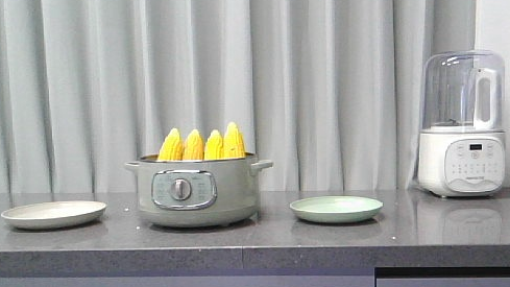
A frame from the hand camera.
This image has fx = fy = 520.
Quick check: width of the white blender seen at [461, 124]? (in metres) 0.214 metres.
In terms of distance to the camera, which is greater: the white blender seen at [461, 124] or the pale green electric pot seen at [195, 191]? The white blender.
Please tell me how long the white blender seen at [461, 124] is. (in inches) 14.2 inches.
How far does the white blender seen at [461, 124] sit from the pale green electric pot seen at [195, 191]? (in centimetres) 72.4 centimetres.
